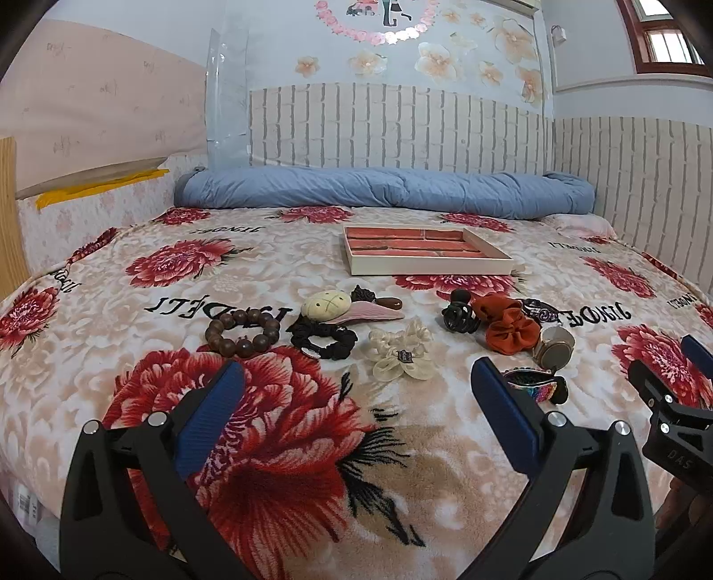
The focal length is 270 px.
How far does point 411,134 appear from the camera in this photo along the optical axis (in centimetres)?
131.4

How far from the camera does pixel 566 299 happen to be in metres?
0.410

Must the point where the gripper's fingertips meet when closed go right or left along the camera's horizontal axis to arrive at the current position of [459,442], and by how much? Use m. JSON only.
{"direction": "right", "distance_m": 0.080}

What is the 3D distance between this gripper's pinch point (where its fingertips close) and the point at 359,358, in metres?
0.156

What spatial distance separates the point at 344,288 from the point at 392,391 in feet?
0.744

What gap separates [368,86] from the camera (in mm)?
1196

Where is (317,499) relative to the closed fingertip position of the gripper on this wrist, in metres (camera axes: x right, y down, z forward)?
(-0.025, 0.103, 0.005)

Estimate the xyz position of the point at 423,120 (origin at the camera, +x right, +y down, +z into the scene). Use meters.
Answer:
(0.364, -0.888, 1.275)

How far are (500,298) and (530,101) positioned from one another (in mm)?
1693

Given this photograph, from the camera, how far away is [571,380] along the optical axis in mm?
225

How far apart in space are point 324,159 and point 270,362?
134.9 cm

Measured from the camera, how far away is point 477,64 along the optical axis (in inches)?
42.98

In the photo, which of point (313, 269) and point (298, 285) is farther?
point (313, 269)

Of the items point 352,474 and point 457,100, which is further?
point 457,100

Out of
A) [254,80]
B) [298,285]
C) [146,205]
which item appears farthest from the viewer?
[254,80]

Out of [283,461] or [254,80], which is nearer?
[283,461]

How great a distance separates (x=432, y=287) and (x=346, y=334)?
0.698 feet

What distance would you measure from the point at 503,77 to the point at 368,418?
6.008ft

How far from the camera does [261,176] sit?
104.2cm

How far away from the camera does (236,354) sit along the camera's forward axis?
0.883 feet

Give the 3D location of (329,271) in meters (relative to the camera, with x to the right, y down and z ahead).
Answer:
(-0.048, -0.022, 0.484)

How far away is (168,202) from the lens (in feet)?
3.205

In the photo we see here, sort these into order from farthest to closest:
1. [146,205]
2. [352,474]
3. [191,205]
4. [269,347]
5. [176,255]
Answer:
[191,205] → [146,205] → [176,255] → [269,347] → [352,474]

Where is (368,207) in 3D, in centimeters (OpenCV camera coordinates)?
(4.9, -30.6, 107.2)

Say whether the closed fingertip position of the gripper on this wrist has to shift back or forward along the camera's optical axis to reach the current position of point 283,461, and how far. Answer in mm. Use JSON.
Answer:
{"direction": "forward", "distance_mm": 29}

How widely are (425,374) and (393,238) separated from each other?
0.473 meters

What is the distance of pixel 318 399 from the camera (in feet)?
0.728
